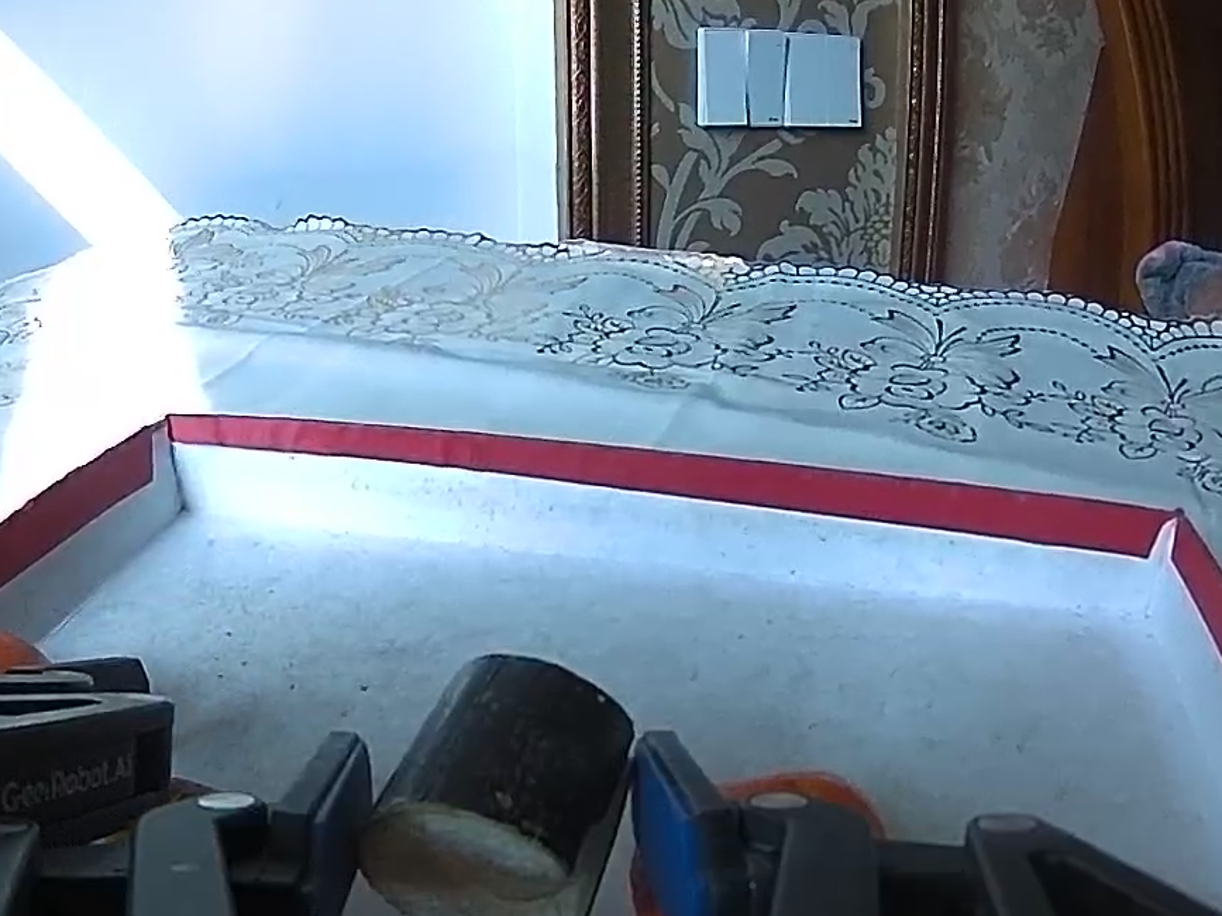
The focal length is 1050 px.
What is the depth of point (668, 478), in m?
0.293
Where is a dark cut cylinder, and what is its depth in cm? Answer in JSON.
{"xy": [489, 837], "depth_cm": 11.7}
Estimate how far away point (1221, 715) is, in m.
0.207
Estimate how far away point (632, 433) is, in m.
0.387
